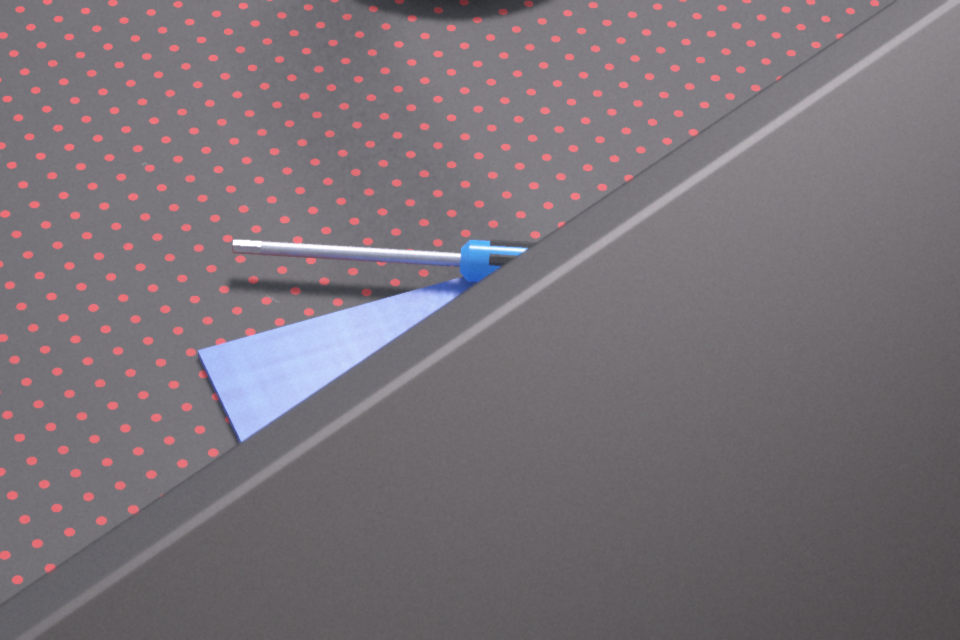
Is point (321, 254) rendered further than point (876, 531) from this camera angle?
Yes

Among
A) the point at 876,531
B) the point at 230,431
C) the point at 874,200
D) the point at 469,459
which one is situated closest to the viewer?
the point at 469,459

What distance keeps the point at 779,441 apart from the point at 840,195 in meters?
0.06

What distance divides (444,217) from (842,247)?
54.1 cm

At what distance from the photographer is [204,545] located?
1.495 ft

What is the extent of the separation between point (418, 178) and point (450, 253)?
53mm

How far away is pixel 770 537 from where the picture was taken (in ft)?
2.02

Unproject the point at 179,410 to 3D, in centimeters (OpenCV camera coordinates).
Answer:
(-10.1, 3.0, 102.8)

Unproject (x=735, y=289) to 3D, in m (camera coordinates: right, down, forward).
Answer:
(0.045, -0.005, 0.538)

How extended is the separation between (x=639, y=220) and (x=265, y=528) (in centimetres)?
8.2

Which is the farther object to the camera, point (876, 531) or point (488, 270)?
point (488, 270)

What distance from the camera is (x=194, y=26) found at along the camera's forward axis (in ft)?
3.80

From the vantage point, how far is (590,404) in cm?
52.2

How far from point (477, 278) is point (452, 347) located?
0.58 meters

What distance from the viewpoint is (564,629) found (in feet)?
1.86

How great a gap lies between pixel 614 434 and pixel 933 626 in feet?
0.68

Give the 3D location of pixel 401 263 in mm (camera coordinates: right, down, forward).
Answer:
(-27, -20, 1066)

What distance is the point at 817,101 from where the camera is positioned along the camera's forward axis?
20.44 inches

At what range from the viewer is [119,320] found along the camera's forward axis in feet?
3.46

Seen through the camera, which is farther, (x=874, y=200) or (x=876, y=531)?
(x=876, y=531)

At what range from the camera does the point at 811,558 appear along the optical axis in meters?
0.64

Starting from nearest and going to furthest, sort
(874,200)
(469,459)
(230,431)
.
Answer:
(469,459) < (874,200) < (230,431)

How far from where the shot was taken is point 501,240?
1.06 m
